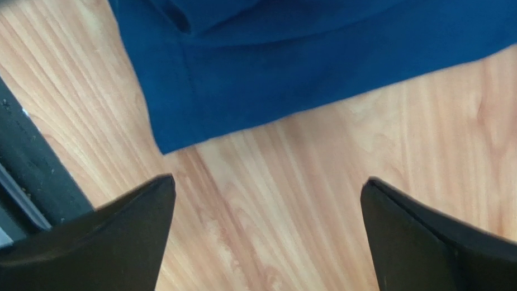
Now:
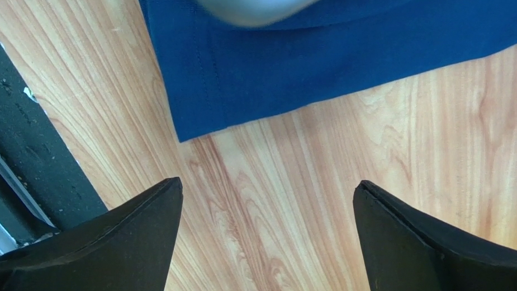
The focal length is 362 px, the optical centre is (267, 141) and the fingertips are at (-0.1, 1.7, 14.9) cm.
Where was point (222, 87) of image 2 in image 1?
[200, 101]
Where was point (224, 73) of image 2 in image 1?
[201, 87]
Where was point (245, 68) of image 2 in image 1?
[222, 82]
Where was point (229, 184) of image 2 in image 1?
[218, 194]
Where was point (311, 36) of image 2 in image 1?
[286, 49]
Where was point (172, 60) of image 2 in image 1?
[150, 77]
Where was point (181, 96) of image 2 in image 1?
[160, 110]
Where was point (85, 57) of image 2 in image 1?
[72, 77]
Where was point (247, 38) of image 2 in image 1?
[220, 53]
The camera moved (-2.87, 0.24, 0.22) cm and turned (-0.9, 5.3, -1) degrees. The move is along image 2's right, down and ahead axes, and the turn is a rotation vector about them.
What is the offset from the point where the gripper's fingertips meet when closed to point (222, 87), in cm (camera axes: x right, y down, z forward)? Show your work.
Same point in image 1: (200, 101)
Lens distortion: small
Corrected for the turn = (200, 101) rotated by (0.9, -5.3, 1) degrees = (165, 93)
Shift in x = 165 - 222 = -57 px
Pixels from centre = 165 - 267 = -102 px
Depth = (focal length · move right - pixels from centre · move ahead) / shift = (362 · (-2.87) - (-102) · 0.22) / (-57) = (-1038.94 - (-22.44)) / (-57) = -1016.5 / (-57) = 17.8 cm
Right of the camera = (x - centre x) · depth / focal length = (222 - 267) · 17.8 / 362 = -2.2 cm
Down from the camera = (y - centre y) · depth / focal length = (87 - 141) · 17.8 / 362 = -2.7 cm
Offset = (right, down, depth) - fingertips = (-2.2, -2.7, 17.8) - (-0.1, 1.7, 14.9) = (-2.1, -4.4, 2.9) cm
Is that point where the fingertips would close? no
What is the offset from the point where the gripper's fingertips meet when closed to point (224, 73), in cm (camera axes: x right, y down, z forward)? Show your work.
Same point in image 1: (201, 87)
Lens distortion: small
Corrected for the turn = (201, 87) rotated by (0.9, -5.3, 1) degrees = (167, 78)
Shift in x = 167 - 224 = -57 px
Pixels from centre = 167 - 267 = -100 px
Depth = (focal length · move right - pixels from centre · move ahead) / shift = (362 · (-2.87) - (-100) · 0.22) / (-57) = (-1038.94 - (-22)) / (-57) = -1016.94 / (-57) = 17.8 cm
Right of the camera = (x - centre x) · depth / focal length = (224 - 267) · 17.8 / 362 = -2.1 cm
Down from the camera = (y - centre y) · depth / focal length = (73 - 141) · 17.8 / 362 = -3.3 cm
Offset = (right, down, depth) - fingertips = (-2.1, -3.3, 17.8) - (-0.1, 1.7, 14.9) = (-2.0, -5.0, 2.9) cm
Is that point where the fingertips would close? no
